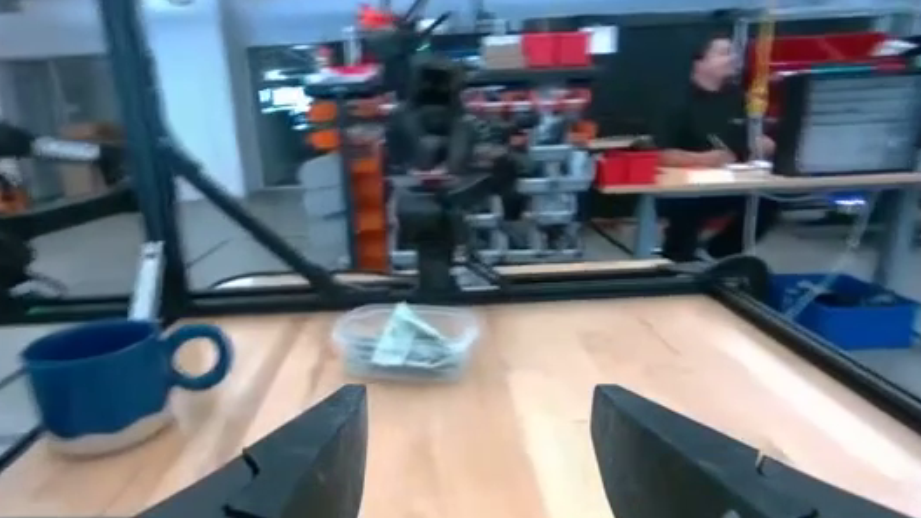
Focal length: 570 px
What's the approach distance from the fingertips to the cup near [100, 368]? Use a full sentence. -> The fingertips would draw level with the cup near [100, 368] after a forward move of 297 mm.
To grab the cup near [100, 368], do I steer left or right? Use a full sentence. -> To line up with the cup near [100, 368], the gripper must shift left.
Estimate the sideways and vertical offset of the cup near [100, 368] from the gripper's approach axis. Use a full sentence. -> The alignment correction needed for the cup near [100, 368] in the tool frame is 262 mm left and 140 mm down.
